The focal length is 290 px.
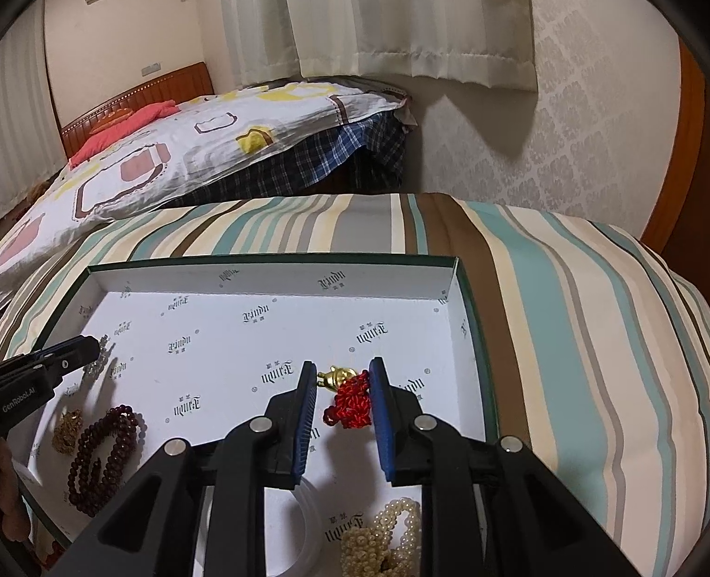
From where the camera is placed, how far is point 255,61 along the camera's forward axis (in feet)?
3.019

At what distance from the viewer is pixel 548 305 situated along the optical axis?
0.559 ft

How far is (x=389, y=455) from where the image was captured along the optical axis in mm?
66

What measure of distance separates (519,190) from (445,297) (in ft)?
2.043

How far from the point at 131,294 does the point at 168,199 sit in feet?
1.230

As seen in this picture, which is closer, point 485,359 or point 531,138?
point 485,359

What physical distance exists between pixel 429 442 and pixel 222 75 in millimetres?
2567

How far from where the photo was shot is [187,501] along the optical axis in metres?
0.044

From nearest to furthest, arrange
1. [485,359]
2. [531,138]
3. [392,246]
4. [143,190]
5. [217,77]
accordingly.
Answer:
[485,359] → [392,246] → [143,190] → [531,138] → [217,77]

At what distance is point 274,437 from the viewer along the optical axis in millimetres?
70

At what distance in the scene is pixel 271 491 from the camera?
10.5cm

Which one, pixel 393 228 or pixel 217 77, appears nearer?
pixel 393 228

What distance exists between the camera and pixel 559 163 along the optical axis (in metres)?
0.486

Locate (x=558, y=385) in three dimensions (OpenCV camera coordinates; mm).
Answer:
(122, 56, 131)

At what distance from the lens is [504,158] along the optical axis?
0.602m

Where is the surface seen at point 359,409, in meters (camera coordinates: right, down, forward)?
(0.003, 0.058, 0.129)

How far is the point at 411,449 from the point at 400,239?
17.5 centimetres

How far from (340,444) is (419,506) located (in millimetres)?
49

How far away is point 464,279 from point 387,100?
74.6 cm

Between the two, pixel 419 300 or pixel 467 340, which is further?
pixel 419 300

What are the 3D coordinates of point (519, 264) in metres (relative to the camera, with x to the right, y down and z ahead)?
(0.127, -0.019, 0.195)

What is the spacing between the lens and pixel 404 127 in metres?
0.771

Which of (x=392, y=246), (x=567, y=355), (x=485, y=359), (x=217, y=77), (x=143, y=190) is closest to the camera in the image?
(x=485, y=359)
